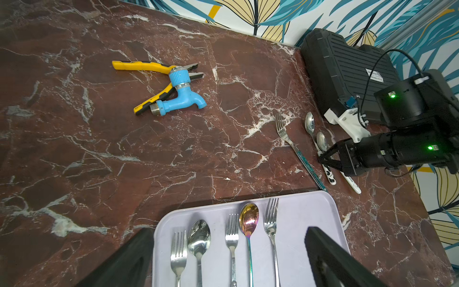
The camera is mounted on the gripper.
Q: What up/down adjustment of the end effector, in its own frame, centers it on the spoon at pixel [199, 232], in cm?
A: For the arm to point straight at the spoon at pixel [199, 232], its up/down shift in the gripper frame is 14 cm down.
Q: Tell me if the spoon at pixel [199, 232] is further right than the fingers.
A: no
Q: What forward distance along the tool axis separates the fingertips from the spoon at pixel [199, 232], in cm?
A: 10 cm in the pointing direction.
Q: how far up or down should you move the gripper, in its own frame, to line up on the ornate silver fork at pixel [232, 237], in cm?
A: For the arm to point straight at the ornate silver fork at pixel [232, 237], its up/down shift in the gripper's frame is 18 cm down.
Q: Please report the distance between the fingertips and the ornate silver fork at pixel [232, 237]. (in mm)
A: The ornate silver fork at pixel [232, 237] is 216 mm away.
